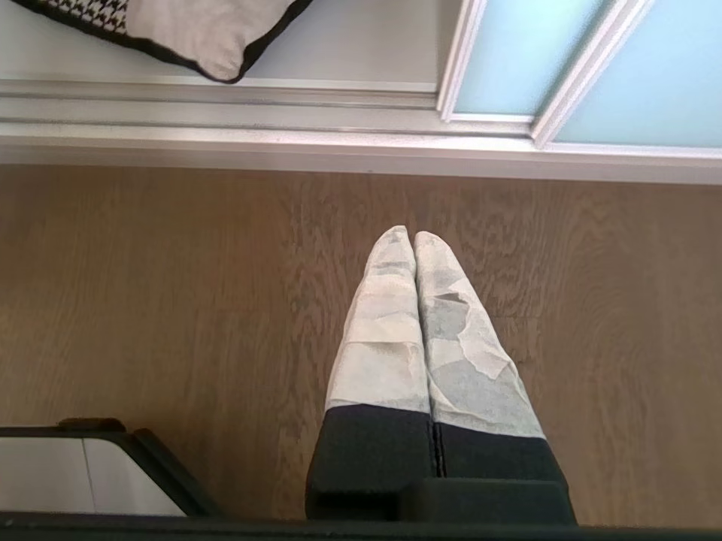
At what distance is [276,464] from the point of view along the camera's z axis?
2.211 feet

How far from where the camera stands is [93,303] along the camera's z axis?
2.389ft

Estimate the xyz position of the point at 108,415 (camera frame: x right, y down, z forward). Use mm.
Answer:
(-360, 206, 687)

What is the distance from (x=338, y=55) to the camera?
748 millimetres

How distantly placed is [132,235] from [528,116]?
2.063ft

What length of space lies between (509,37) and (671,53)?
177 millimetres

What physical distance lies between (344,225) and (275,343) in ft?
0.688

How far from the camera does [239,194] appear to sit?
2.546 ft

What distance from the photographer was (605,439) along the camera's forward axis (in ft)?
2.271

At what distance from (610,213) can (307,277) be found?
496 millimetres

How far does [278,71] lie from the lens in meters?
0.741

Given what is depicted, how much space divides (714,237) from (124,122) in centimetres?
94.4

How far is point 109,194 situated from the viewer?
30.43 inches

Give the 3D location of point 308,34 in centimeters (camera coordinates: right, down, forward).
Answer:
(-8.2, -36.9, 75.3)

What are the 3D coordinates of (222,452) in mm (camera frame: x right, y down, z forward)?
(-195, 256, 677)

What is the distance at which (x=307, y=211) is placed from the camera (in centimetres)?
76.9

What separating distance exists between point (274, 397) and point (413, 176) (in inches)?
15.92

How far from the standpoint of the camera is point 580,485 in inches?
26.51
